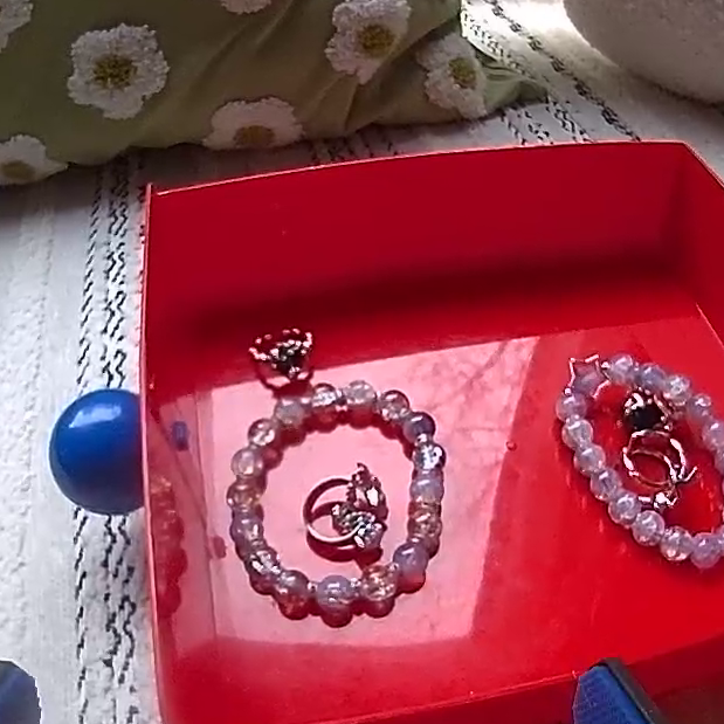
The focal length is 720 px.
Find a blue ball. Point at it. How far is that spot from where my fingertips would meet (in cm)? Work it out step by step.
Where the fingertips would meet: at (295, 658), depth ≈ 13.1 cm
Blue ball: at (96, 449), depth ≈ 18.1 cm
Ahead = object depth − fingertip depth = 18.1 − 13.1 = 5.0 cm
Right of the fingertips ≈ -5.1 cm
Down from the fingertips ≈ -4.0 cm
Distance = √(ahead² + right² + down²) = √(5.0² + (-5.1)² + (-4.0)²) = 8.2 cm
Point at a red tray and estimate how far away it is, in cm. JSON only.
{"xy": [652, 209], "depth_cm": 24.6}
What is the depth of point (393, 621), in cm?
19.1
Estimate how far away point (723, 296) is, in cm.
22.8
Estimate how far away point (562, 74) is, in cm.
36.7
